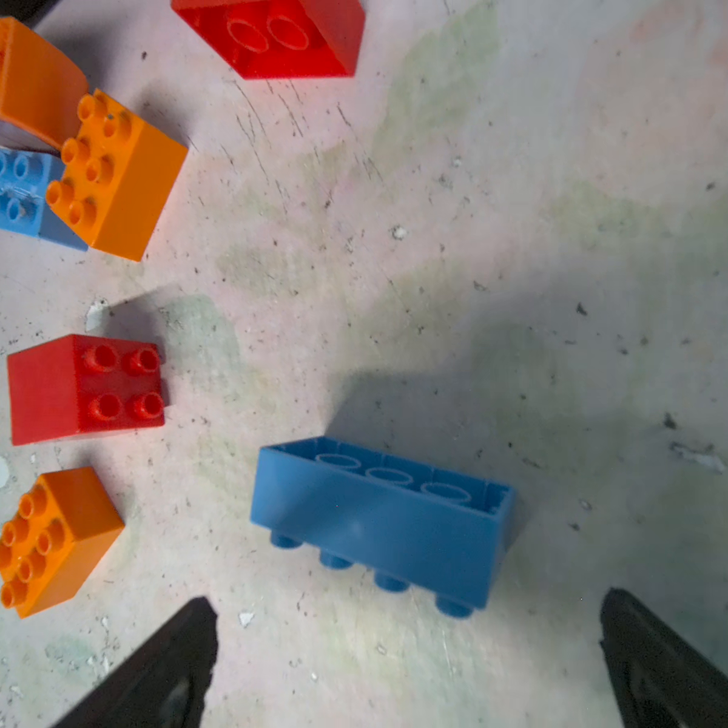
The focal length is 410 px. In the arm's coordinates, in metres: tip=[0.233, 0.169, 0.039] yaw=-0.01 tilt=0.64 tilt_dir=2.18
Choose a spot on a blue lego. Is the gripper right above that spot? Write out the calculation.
Blue lego: at (378, 523)
Spot straight below the gripper: (404, 606)
Error right in the picture ≈ -0.004 m
Error up in the picture ≈ 0.019 m
Picture right, in the arm's axes = (cos(yaw), sin(yaw)) = (cos(-0.01), sin(-0.01)) = (1.000, -0.010)
Picture up, in the arm's axes = (-sin(yaw), cos(yaw)) = (0.010, 1.000)
Move = error right × picture right + error up × picture up = -0.004 × (1.000, -0.010) + 0.019 × (0.010, 1.000) = (-0.004, 0.019) m
Goal = tip + move = (0.233, 0.169) + (-0.004, 0.019) = (0.229, 0.188) m
Distance to move = √((-0.004)² + 0.019²) = 0.019 m
Lined up (within 0.02 m)? 0.019 < 0.02, so yes
